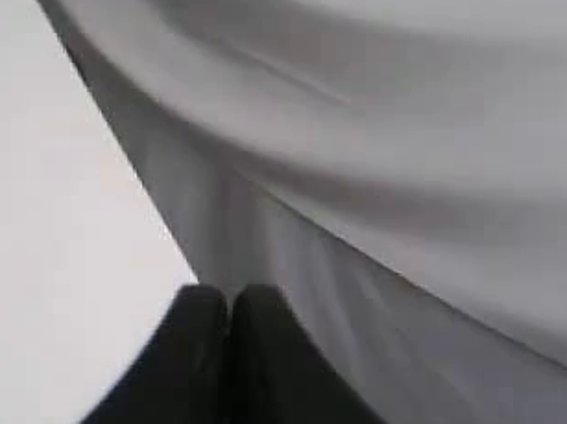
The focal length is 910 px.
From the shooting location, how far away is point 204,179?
62.92 inches

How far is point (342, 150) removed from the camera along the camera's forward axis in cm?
137.7

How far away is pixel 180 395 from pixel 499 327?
47.72 inches

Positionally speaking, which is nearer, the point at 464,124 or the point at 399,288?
the point at 464,124

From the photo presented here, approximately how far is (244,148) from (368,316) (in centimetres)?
33.9

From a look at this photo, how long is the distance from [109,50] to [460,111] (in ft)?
2.40

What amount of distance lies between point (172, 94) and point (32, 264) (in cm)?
86.5

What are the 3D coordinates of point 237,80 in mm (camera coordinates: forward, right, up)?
(1515, -77, 222)

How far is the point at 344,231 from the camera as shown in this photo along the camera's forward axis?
55.69 inches

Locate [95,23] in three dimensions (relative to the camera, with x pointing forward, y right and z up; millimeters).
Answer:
(1702, -360, 362)

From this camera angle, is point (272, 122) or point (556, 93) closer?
point (556, 93)

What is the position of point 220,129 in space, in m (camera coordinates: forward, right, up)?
(1.530, -0.106, 0.139)

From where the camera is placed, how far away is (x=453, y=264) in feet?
4.25

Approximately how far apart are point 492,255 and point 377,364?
0.26 metres

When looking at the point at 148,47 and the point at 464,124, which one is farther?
the point at 148,47

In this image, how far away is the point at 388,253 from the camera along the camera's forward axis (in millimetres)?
1363

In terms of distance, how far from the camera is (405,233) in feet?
4.39

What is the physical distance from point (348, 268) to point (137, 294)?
2.110 ft

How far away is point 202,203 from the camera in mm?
1609

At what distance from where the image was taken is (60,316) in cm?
74.7

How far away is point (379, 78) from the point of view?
1.33 meters

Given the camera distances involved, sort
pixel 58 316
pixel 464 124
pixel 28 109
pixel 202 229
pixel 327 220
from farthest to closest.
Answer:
pixel 202 229, pixel 327 220, pixel 464 124, pixel 28 109, pixel 58 316

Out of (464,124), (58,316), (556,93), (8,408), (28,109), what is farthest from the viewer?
(464,124)
